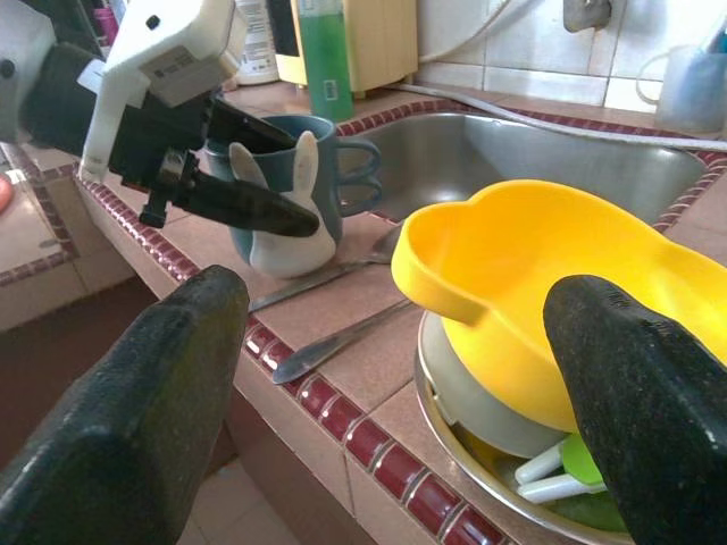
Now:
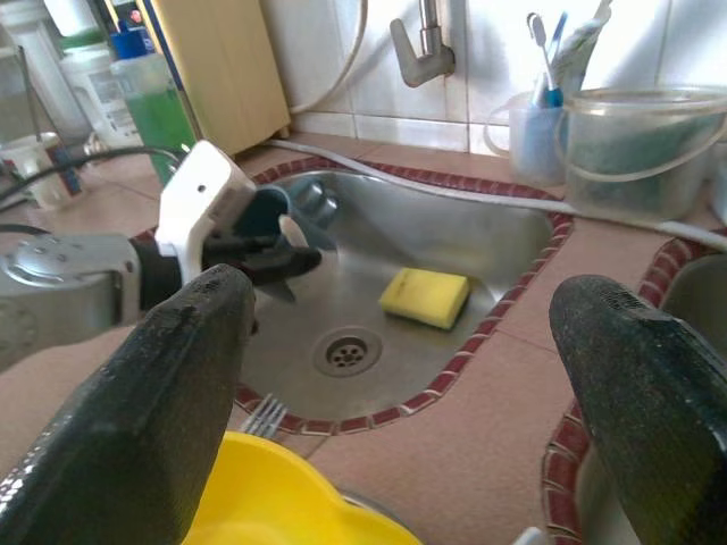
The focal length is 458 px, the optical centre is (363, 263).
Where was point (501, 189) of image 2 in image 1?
[645, 133]
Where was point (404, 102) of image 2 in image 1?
[545, 54]
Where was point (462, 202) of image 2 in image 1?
[603, 144]
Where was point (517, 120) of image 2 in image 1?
[677, 66]
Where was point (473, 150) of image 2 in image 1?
[608, 104]
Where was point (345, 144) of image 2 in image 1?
[473, 93]
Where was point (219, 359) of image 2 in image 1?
on the gripper
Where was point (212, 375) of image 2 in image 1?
on the gripper
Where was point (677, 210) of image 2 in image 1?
out of view
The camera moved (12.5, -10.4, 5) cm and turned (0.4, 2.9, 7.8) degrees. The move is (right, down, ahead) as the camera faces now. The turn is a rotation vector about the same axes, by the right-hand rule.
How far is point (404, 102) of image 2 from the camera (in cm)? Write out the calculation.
Match in image 1: (545, 54)
Lens distortion: small
Corrected for the turn = (545, 54) rotated by (-0.4, -2.9, -7.8) degrees = (489, 41)
Disparity in x = 489 - 404 = 85 px
Pixels from centre = 489 - 363 = 126 px
Depth = (focal length * move right - pixels from centre * move ahead) / disparity = (458 * 12.5 - 126 * 5) / 85 = (5725 - 630) / 85 = 5095 / 85 = 59.9 cm
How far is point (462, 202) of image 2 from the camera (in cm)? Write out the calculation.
Match in image 1: (603, 144)
Lens distortion: small
Corrected for the turn = (603, 144) rotated by (-0.4, -2.9, -7.8) degrees = (556, 121)
Disparity in x = 556 - 462 = 94 px
Pixels from centre = 556 - 363 = 193 px
Depth = (focal length * move right - pixels from centre * move ahead) / disparity = (458 * 12.5 - 193 * 5) / 94 = (5725 - 965) / 94 = 4760 / 94 = 50.6 cm
